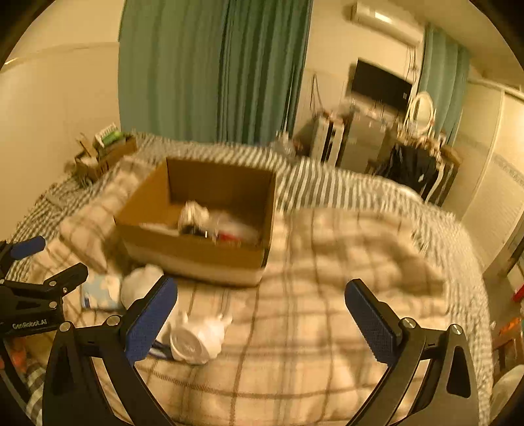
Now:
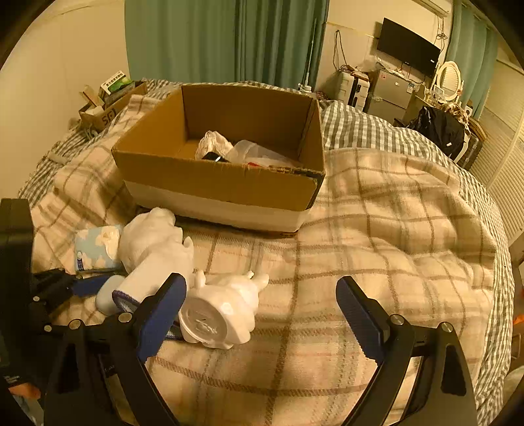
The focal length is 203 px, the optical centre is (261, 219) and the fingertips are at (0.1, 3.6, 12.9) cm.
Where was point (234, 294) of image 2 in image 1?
[207, 328]
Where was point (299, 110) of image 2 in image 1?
[262, 185]
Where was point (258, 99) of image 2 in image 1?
[229, 174]
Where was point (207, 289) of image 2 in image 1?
[189, 324]
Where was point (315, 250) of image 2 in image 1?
[270, 298]
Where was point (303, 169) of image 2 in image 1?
[257, 242]
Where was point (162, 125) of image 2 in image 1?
[150, 193]
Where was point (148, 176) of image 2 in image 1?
[143, 242]
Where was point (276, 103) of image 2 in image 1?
[244, 178]
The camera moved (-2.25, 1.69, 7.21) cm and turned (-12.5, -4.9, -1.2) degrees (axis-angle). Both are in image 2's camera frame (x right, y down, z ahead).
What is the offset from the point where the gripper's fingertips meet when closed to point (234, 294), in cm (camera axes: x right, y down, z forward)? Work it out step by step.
Same point in image 1: (207, 328)
Lens distortion: too large to triangulate
Estimated depth ≈ 11.6 cm
Right of the camera ≈ -1.6 cm
Down from the camera ≈ 4.5 cm
From the fingertips = (right, down, depth) - fingertips = (-1.6, 4.5, 11.6) - (0.1, 3.6, 12.9) = (-1.7, 0.9, -1.3) cm
Between the fingers? yes
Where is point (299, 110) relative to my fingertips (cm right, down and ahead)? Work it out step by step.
Same point in image 1: (262, 185)
Lens distortion: too large to triangulate
Estimated depth ≈ 27.7 cm
Right of the camera ≈ 5.8 cm
Down from the camera ≈ -16.9 cm
From the fingertips = (right, down, depth) - fingertips = (5.8, -16.9, 27.7) - (0.1, 3.6, 12.9) = (5.7, -20.5, 14.8) cm
Between the fingers? no
